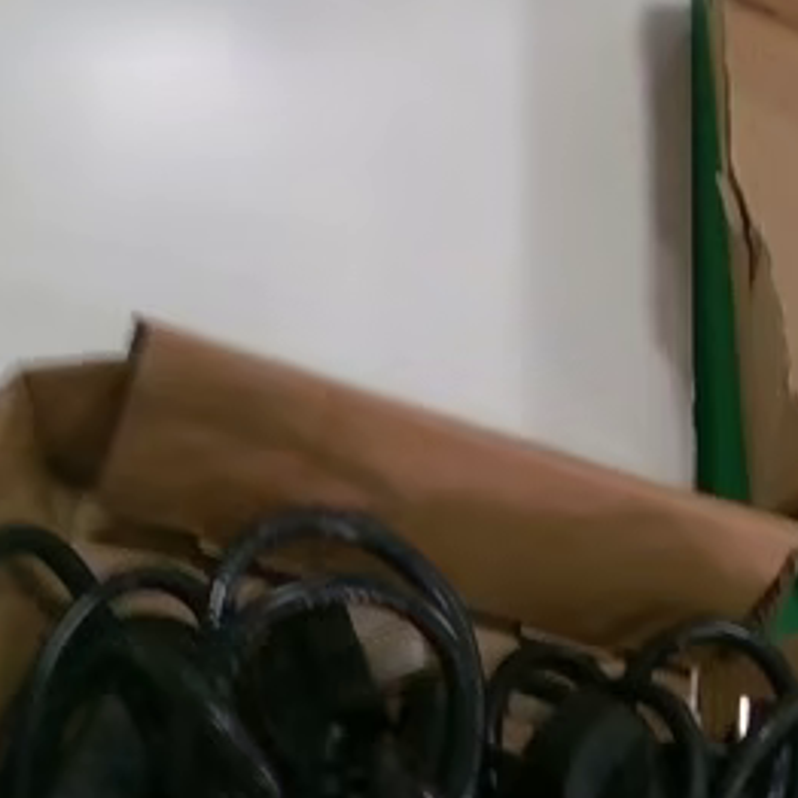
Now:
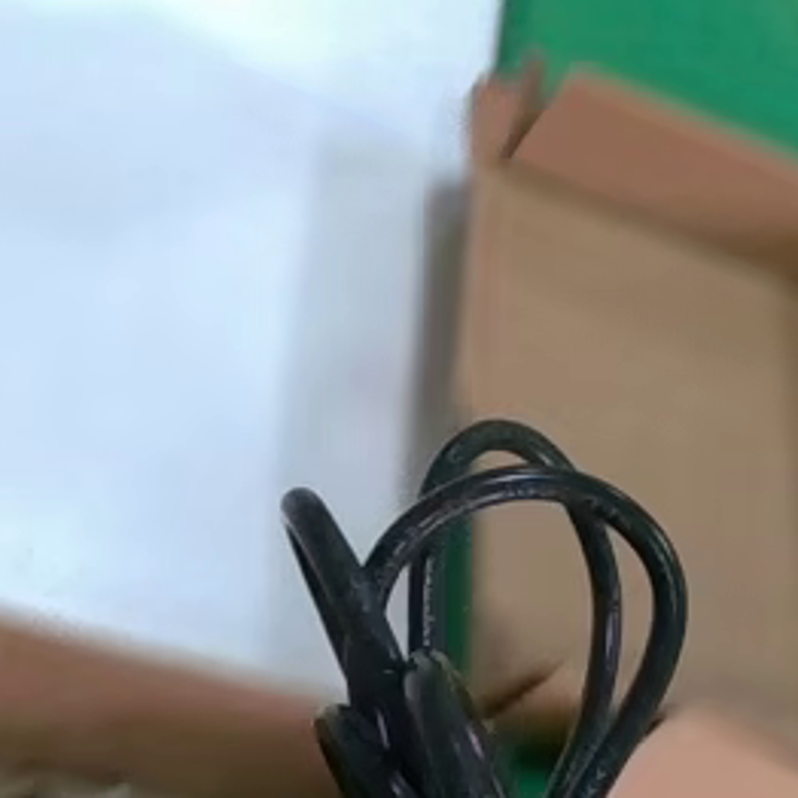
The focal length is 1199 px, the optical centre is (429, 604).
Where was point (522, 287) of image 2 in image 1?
[755, 107]
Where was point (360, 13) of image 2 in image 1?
out of view
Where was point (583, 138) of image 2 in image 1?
out of view
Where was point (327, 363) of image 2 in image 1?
[566, 179]
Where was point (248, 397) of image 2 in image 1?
[492, 209]
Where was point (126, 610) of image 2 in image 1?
hidden
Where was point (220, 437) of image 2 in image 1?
[468, 247]
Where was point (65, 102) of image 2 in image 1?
out of view
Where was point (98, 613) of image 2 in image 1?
hidden
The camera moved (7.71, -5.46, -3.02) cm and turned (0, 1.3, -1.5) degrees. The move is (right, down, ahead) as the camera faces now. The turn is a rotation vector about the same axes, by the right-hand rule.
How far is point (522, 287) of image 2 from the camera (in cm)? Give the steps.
Match in image 1: (755, 107)
Lens distortion: small
Corrected for the turn = (755, 107) rotated by (0, -1.3, 1.5) degrees = (739, 118)
Disparity in x = 739 − 522 = 217 px
Pixels from centre = 739 − 429 = 310 px
Depth = (focal length × move right − pixels from centre × move ahead) ÷ disparity = (1199 × 7.71 − 310 × (-3.02)) ÷ 217 = (9244.29 − (-936.2)) ÷ 217 = 10180.49 ÷ 217 = 46.9 cm
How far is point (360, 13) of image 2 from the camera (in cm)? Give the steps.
Match in image 1: out of view, so can't triangulate
Depth by eye ≈ 49.8 cm
